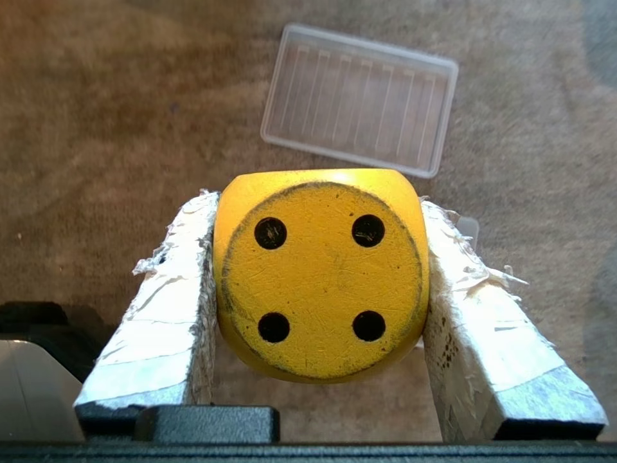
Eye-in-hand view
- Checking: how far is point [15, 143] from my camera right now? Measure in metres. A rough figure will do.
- 0.61 metres.
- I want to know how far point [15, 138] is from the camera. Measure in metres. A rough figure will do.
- 0.61 metres.
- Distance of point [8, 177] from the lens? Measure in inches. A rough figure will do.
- 24 inches.
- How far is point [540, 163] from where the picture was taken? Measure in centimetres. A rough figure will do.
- 67 centimetres.
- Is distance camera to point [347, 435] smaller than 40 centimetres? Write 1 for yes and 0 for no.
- 0
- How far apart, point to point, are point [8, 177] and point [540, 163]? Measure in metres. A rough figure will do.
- 0.82 metres.
